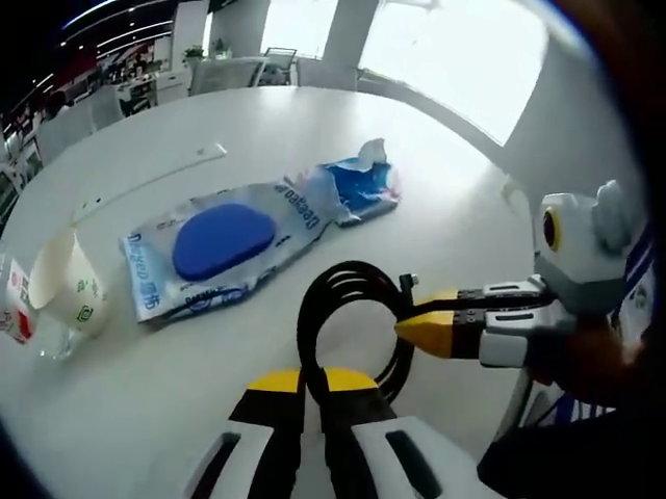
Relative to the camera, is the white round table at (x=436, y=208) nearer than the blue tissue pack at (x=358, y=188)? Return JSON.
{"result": false}
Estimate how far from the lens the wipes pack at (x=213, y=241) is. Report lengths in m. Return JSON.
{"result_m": 0.199}
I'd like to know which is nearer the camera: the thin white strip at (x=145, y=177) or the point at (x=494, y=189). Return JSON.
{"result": "thin white strip at (x=145, y=177)"}
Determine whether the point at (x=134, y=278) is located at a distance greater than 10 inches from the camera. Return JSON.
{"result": false}
